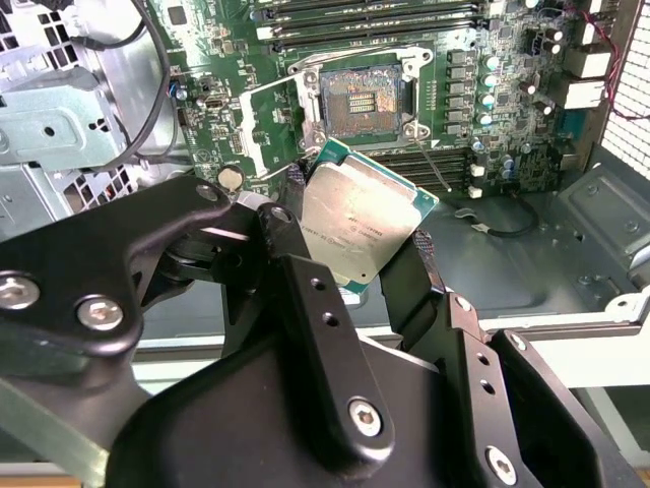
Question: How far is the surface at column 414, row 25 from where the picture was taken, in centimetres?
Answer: 27.1 cm

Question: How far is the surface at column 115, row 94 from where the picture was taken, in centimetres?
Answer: 31.8 cm

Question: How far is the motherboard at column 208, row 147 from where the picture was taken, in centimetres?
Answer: 32.8 cm

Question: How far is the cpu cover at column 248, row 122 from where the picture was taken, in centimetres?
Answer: 26.1 cm

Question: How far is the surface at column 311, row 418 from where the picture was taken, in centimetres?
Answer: 6.5 cm

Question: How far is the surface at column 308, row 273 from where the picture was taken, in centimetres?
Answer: 8.9 cm

